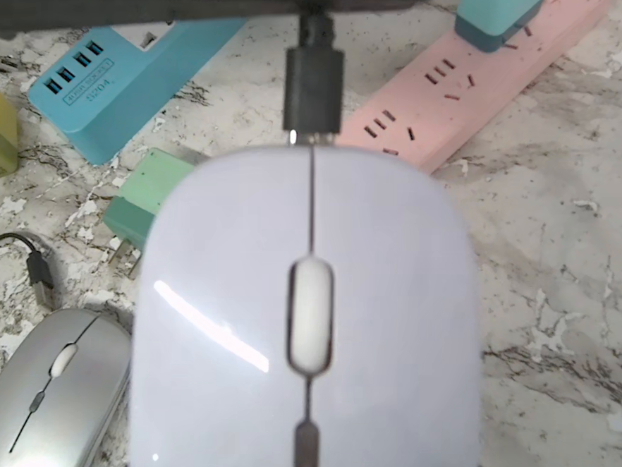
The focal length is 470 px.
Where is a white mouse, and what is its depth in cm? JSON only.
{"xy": [305, 377], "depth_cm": 6.7}
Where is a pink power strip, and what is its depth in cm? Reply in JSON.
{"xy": [446, 94], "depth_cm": 23.5}
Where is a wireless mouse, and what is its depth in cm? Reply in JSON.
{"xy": [41, 418], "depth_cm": 20.2}
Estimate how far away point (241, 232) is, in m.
0.073
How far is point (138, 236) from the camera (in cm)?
22.9
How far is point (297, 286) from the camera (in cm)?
6.9
